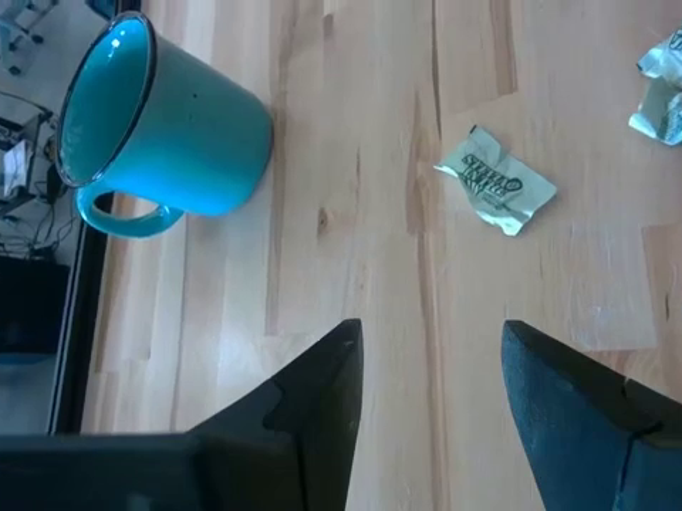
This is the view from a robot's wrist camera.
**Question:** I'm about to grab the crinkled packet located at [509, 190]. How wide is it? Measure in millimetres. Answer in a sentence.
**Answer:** To fit around the crinkled packet located at [509, 190], the fingers should spread 30 mm.

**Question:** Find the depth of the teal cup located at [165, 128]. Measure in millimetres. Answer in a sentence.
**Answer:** The camera sees the teal cup located at [165, 128] at a depth of 258 mm.

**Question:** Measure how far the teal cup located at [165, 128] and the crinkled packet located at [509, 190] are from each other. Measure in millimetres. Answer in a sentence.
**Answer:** A string stretched from the teal cup located at [165, 128] to the crinkled packet located at [509, 190] would measure 192 mm.

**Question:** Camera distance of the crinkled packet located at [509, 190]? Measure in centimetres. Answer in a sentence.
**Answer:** In camera coordinates, the crinkled packet located at [509, 190] has a depth of 21.6 cm.

